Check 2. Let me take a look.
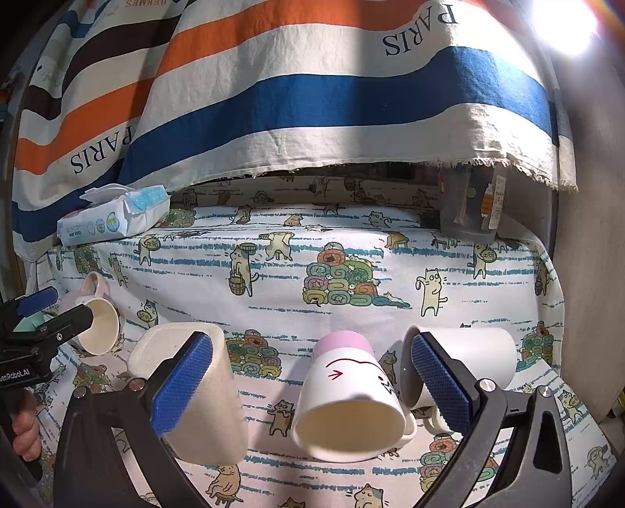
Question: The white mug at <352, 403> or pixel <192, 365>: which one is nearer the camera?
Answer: pixel <192, 365>

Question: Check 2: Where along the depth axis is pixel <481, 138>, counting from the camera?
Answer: 5.5 inches

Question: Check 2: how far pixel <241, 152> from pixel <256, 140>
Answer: 0.9 inches

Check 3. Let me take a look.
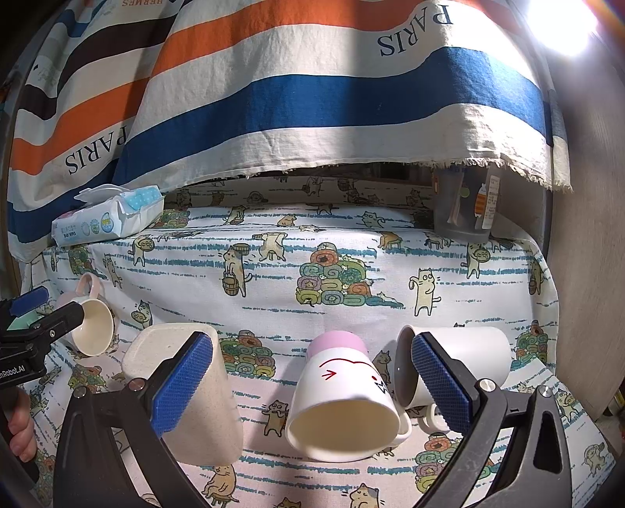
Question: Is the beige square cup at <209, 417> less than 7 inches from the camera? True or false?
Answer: true

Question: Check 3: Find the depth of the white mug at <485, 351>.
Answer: 6.7 inches

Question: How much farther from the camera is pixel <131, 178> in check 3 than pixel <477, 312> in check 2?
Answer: 2.1 inches

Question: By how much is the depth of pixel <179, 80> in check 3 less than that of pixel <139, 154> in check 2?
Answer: 2.1 inches

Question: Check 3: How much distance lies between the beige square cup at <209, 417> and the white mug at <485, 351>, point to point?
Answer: 9.2 inches

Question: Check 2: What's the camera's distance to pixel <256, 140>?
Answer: 9.1 inches

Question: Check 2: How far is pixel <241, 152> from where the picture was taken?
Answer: 9.5 inches

